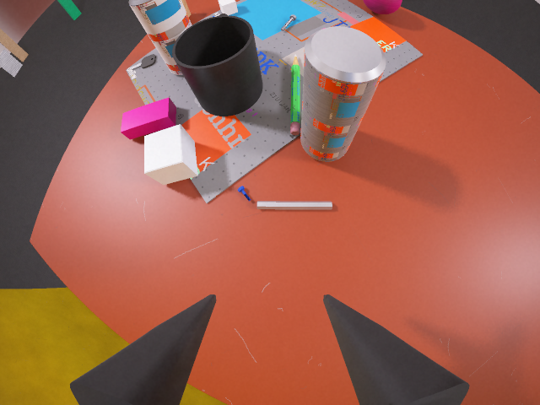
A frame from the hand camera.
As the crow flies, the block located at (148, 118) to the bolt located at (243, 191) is 5.8 in.
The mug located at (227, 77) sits 8.4 in from the camera.
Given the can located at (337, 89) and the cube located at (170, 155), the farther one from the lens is the cube.
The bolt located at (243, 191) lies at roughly 9.9 in from the camera.
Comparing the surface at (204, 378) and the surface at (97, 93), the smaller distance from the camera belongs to the surface at (204, 378).
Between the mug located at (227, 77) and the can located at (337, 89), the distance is 4.8 in.
